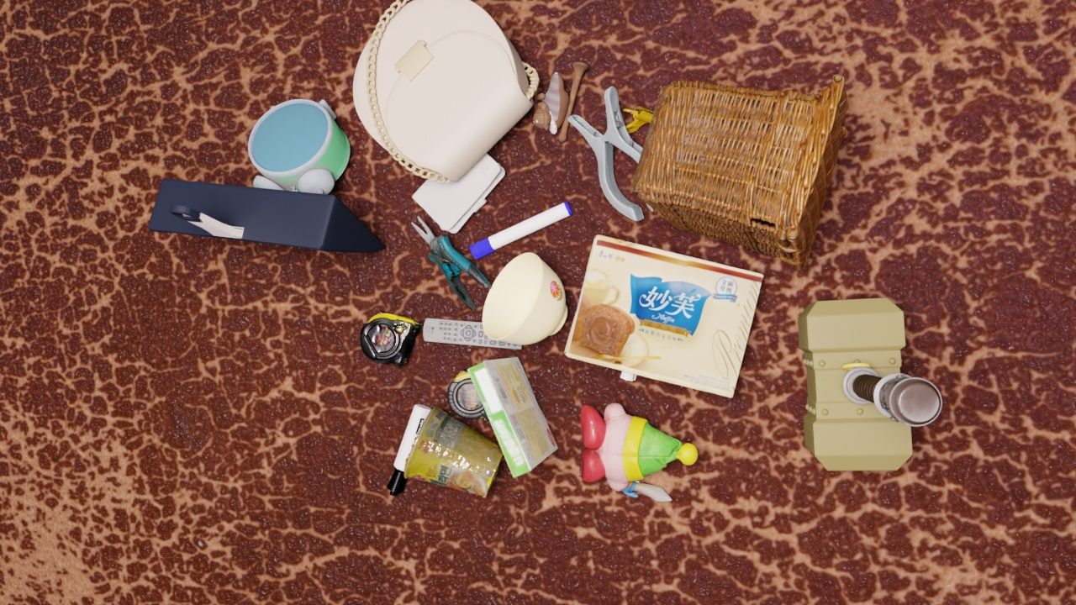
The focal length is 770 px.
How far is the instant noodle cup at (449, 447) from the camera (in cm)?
98.7
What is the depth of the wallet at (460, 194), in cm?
102.8
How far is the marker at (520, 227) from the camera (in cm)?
101.2
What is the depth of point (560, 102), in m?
0.98
